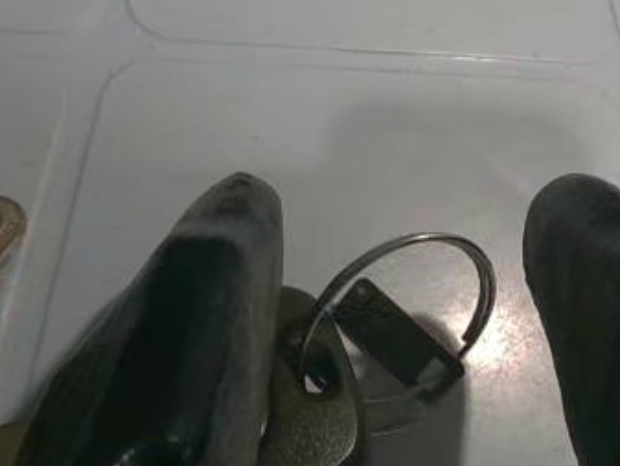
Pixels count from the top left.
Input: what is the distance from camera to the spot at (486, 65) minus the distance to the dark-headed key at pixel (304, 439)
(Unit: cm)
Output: Approximately 5.4 cm.
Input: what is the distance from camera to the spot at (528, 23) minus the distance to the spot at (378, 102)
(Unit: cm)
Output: Approximately 2.2 cm.
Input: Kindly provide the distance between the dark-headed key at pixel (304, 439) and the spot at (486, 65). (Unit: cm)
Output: My estimate is 9.0 cm.
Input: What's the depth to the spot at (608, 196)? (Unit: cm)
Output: It's roughly 9.3 cm from the lens.
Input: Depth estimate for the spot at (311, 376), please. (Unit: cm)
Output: That's 10.4 cm.
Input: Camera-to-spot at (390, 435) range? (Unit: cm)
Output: It's 11.1 cm away.
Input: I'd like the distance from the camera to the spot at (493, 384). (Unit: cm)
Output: About 11.6 cm from the camera.
